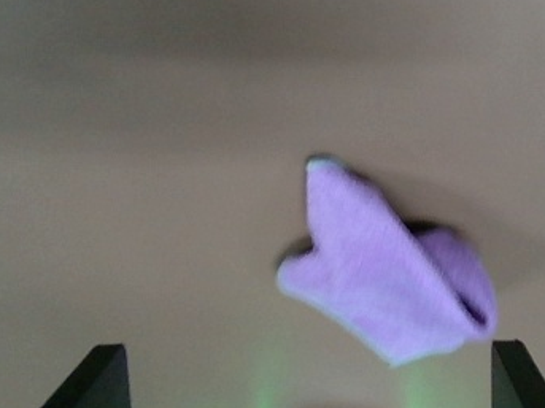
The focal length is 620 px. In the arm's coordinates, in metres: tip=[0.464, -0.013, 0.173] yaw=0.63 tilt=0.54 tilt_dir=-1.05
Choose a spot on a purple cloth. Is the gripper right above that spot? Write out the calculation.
Purple cloth: pixel (415, 296)
Going straight down, the gripper lands at: (349, 31)
Offset right in the picture ≈ 0.039 m
Offset up in the picture ≈ -0.167 m
Picture right, in the arm's axes = (cos(yaw), sin(yaw)) = (cos(0.63), sin(0.63)) = (0.808, 0.589)
Picture up, in the arm's axes = (-sin(yaw), cos(yaw)) = (-0.589, 0.808)
Move = offset right · picture right + offset up · picture up = 0.039 · (0.808, 0.589) + (-0.167) · (-0.589, 0.808) = (0.130, -0.112) m
Target = tip + move = (0.464, -0.013) + (0.130, -0.112) = (0.594, -0.125) m
Distance to move = √(0.130² + (-0.112)²) = 0.172 m
Lined up (within 0.02 m)? 0.172 ≥ 0.02, so no
